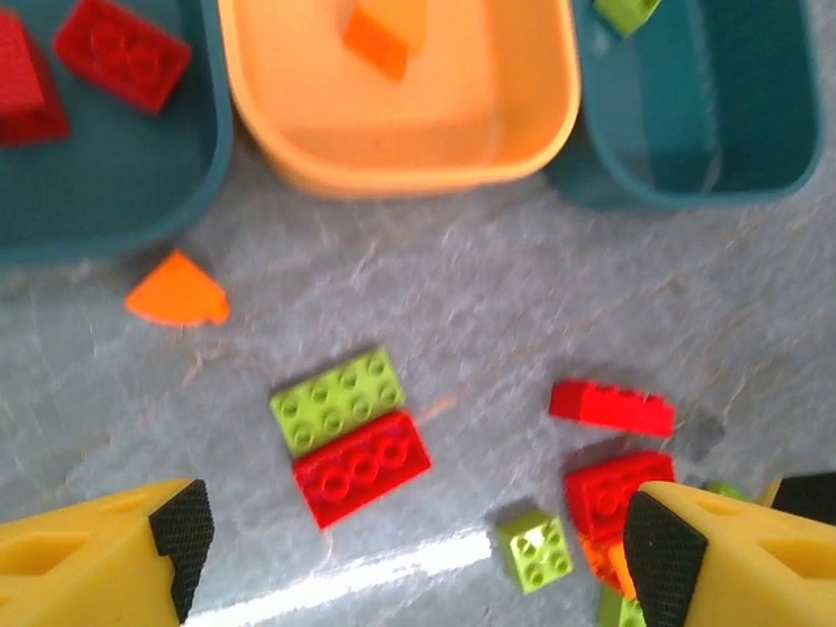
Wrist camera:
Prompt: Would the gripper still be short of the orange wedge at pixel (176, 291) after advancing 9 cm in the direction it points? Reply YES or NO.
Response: YES.

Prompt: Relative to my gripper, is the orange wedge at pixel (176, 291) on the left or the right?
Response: left

